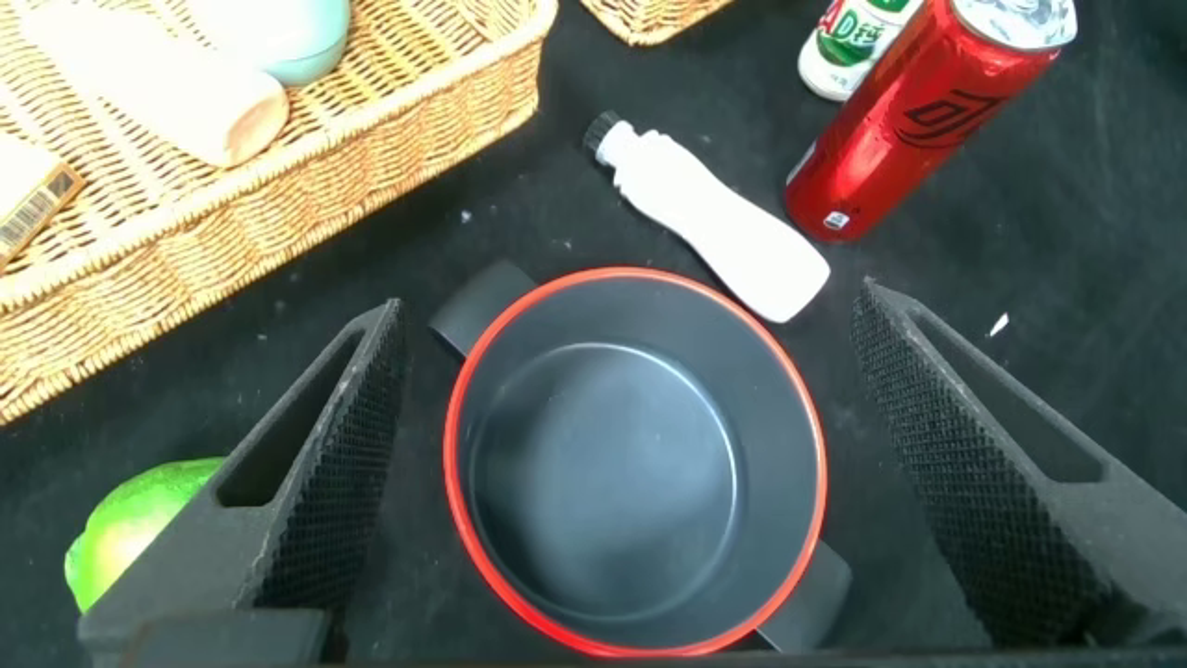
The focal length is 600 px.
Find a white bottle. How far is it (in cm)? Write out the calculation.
Location: (765, 260)
Opposite edges: (601, 117), (809, 302)
Size in pixels = √((809 − 601)² + (302 − 117)²) = 278 px
Real size ≈ 14.9 cm
Depth = focal length × real size / size in pixels = 600 × 14.9 / 278 = 32.2 cm
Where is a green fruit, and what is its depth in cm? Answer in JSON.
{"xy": [141, 503], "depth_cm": 19.4}
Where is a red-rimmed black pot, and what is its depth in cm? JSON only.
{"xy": [637, 481], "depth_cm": 28.4}
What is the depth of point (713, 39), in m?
0.41
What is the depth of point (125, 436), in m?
0.25
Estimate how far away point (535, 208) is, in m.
0.33
